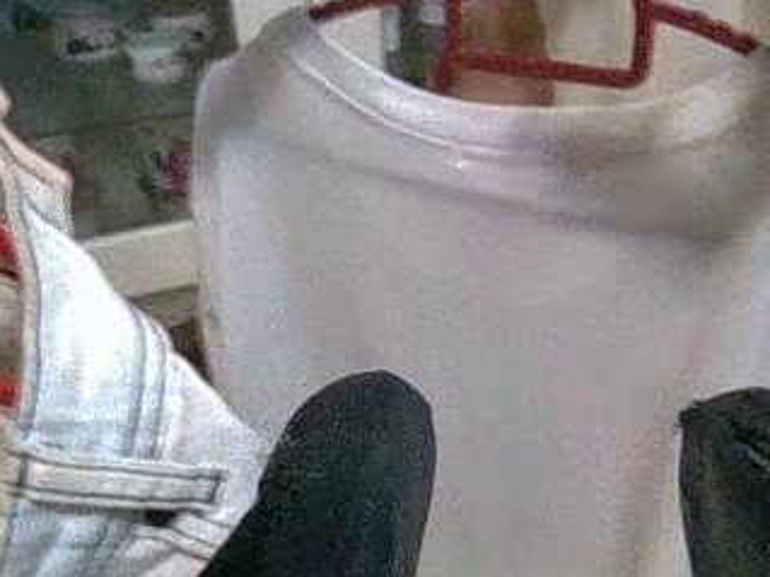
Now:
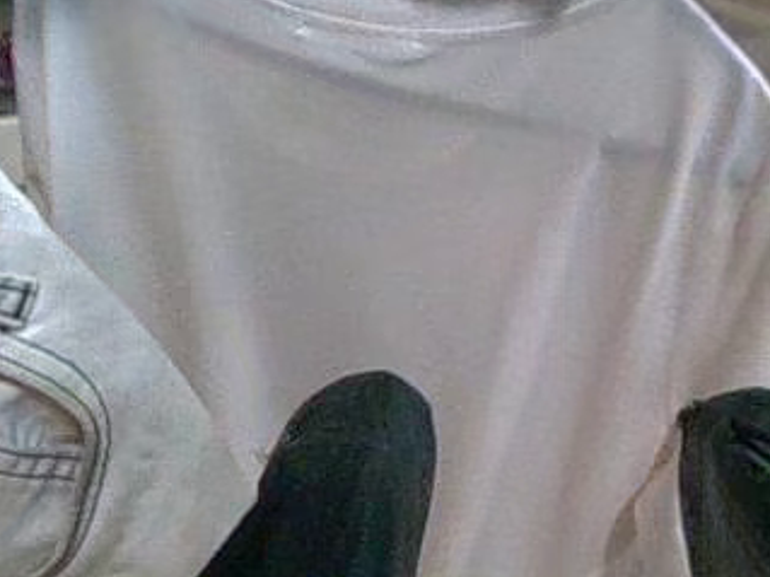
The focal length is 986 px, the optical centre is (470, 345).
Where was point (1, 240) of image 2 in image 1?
[192, 433]
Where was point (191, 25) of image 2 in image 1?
[352, 162]
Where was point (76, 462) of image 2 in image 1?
out of view
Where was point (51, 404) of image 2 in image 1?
hidden
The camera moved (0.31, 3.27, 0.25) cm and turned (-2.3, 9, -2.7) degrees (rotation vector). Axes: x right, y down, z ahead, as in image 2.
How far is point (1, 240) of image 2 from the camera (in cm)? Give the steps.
Same point in image 1: (192, 433)
Lens distortion: small
With the camera's turn undone = (192, 433) rotated by (2.3, -9, 2.7) degrees = (13, 380)
Parallax in y = 380 − 240 = 140 px
Pixels from centre = 380 − 345 = 35 px
Depth = (focal length × move down − pixels from centre × move ahead) ÷ parallax = (986 × 3.27 − 35 × 0.25) ÷ 140 = (3224.22 − 8.75) ÷ 140 = 3215.47 ÷ 140 = 23.0 cm
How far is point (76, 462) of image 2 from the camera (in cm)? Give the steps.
Same point in image 1: out of view, so can't triangulate
Estimated depth ≈ 27.0 cm
